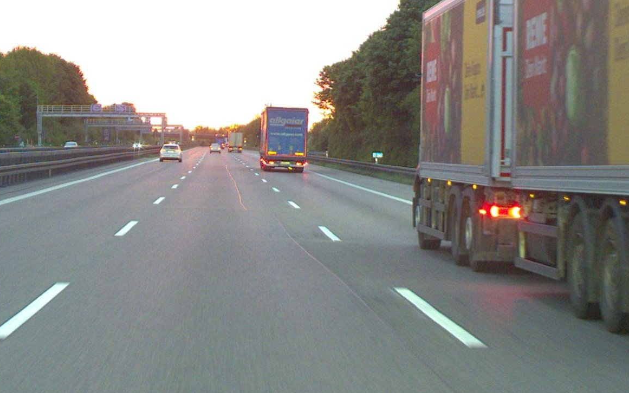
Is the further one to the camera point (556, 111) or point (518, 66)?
point (518, 66)

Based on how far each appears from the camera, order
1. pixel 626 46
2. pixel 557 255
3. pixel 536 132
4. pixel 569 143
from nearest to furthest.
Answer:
pixel 626 46 < pixel 569 143 < pixel 557 255 < pixel 536 132

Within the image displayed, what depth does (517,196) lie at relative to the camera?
21.3m

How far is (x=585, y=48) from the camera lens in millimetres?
17121

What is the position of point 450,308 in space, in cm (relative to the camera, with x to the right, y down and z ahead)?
(138, 113, 1901)

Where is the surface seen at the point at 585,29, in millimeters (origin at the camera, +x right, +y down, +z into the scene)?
(2495, -1529, 17131)

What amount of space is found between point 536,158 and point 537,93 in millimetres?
724

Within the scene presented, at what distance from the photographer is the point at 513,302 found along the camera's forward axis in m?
20.2

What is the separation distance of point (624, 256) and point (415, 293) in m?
5.31

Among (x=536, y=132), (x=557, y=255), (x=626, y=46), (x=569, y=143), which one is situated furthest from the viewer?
(x=536, y=132)

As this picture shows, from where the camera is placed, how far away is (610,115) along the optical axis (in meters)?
15.9

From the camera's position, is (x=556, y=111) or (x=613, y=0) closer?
(x=613, y=0)

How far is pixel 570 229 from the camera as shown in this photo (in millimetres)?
18625

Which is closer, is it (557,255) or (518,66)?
(557,255)

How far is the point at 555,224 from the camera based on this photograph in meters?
19.1

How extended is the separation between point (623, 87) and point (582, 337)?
2.27 metres

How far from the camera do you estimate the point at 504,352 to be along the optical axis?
587 inches

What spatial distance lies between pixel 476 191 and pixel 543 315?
679 cm

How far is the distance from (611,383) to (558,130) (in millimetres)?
5871

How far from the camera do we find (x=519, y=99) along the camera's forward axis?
68.9 feet

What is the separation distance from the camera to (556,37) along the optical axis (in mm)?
18503

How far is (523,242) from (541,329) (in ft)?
14.0

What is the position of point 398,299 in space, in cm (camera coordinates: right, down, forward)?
(91, 111, 2016)
